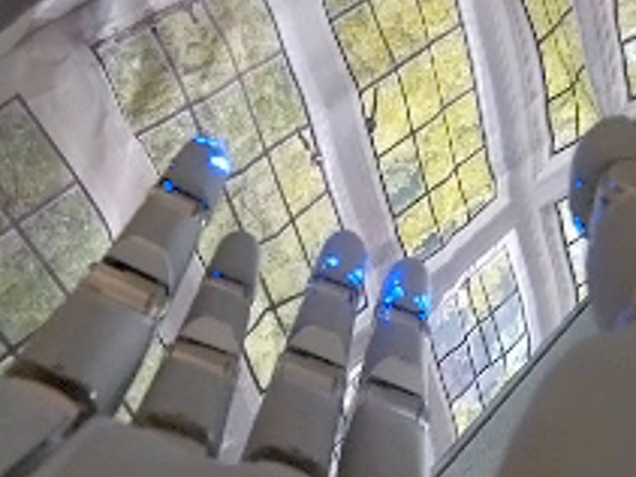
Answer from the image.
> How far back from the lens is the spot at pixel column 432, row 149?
77.4cm
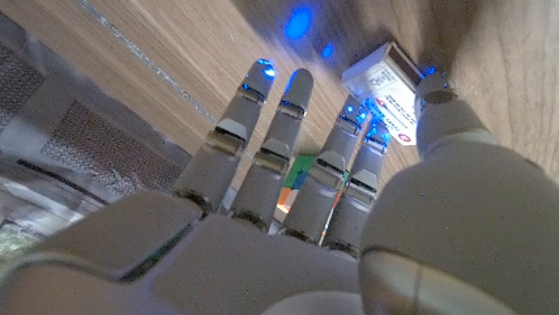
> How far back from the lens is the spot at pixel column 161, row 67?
19.2cm
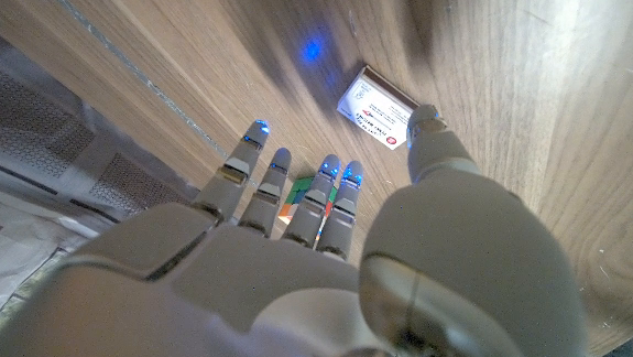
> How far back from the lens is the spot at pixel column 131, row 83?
31.2cm
